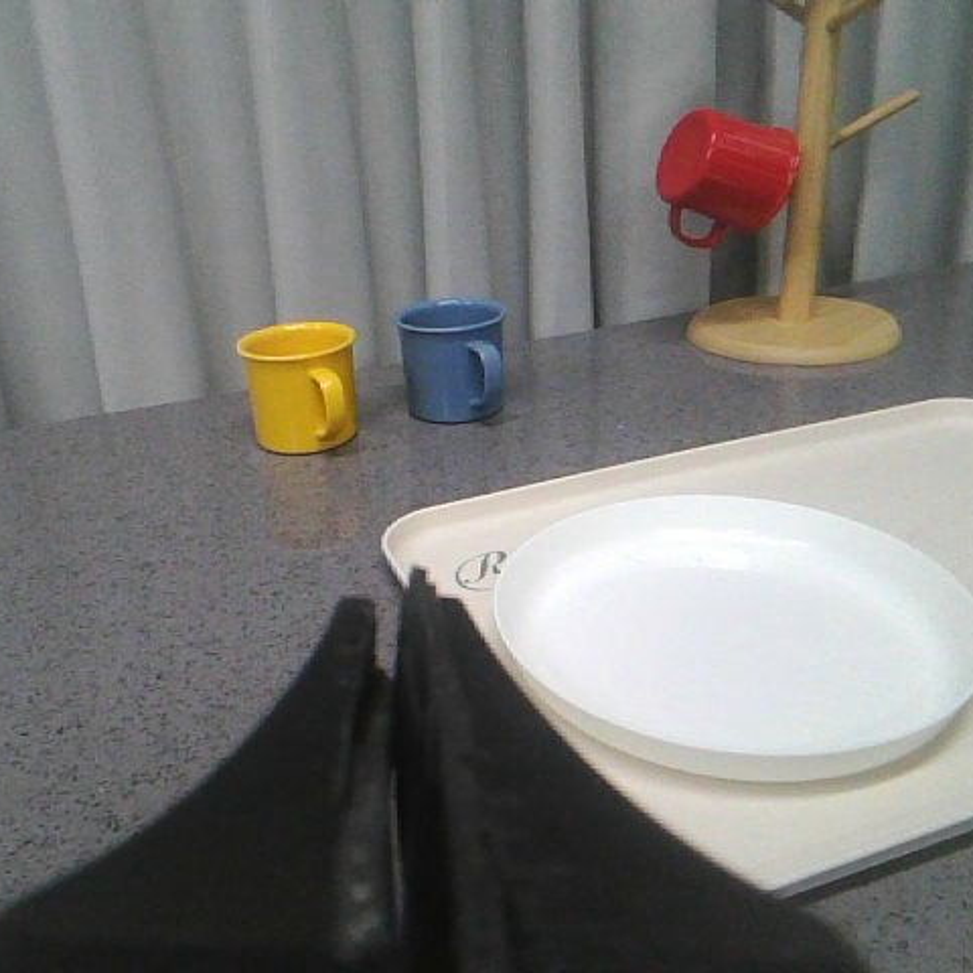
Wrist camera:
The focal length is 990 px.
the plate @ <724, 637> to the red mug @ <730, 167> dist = 38.5 cm
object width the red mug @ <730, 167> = 9.1 cm
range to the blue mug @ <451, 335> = 63.5 cm
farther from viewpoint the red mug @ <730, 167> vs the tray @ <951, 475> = the red mug
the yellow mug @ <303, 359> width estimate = 6.6 cm
